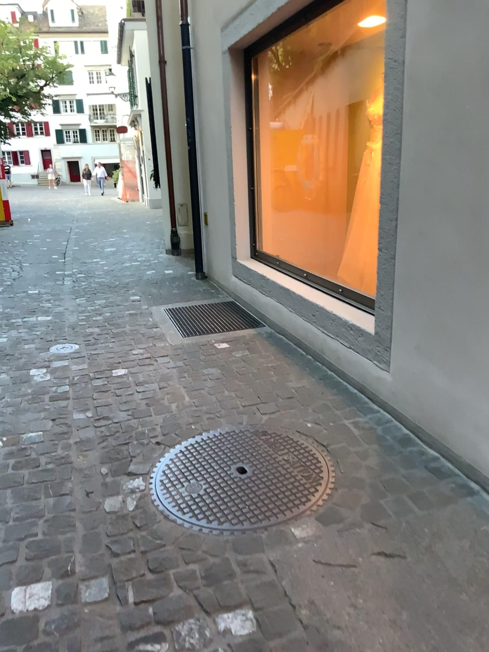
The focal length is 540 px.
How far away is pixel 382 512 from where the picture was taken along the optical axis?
6.17 ft

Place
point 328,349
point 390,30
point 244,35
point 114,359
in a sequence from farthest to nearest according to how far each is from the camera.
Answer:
point 244,35, point 114,359, point 328,349, point 390,30

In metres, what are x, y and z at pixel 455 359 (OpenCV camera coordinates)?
(0.78, 0.15, 2.00)

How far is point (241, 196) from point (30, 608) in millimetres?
3702

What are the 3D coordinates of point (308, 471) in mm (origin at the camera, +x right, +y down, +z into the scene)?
(257, 604, 2146)

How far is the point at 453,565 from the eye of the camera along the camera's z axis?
1615 mm

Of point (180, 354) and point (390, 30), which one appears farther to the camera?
point (180, 354)

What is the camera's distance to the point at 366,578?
159cm

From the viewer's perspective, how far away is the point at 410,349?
7.64 feet

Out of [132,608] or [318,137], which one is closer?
[132,608]

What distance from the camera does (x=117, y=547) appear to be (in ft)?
5.82

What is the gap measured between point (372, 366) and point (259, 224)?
7.77 feet

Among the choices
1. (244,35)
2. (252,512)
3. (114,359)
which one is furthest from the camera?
(244,35)

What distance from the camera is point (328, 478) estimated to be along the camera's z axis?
2.08 metres

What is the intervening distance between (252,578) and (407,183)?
62.0 inches

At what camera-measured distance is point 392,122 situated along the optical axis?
2.22 m

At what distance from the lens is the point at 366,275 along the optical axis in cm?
413

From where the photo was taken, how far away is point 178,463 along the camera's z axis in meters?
2.25

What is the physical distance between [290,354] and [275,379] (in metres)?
0.45

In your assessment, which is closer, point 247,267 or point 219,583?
point 219,583

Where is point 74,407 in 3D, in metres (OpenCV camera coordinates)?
(-0.88, 0.46, 2.81)

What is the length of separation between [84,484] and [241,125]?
3.34 metres

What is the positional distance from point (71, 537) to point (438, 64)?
2.09 meters
